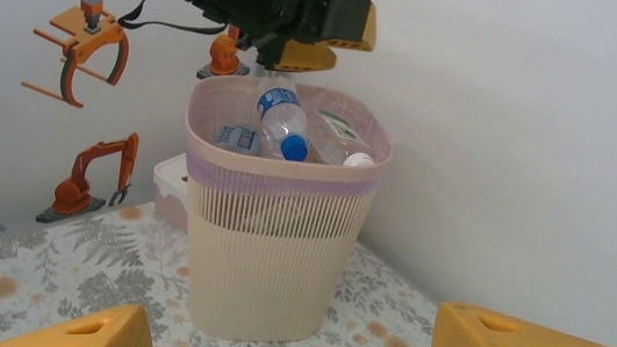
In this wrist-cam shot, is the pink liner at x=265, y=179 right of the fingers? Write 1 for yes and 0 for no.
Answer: 0
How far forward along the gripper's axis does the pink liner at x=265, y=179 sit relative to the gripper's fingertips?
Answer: roughly 352 millimetres
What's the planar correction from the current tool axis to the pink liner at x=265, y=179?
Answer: 26 millimetres to the left, 157 millimetres down
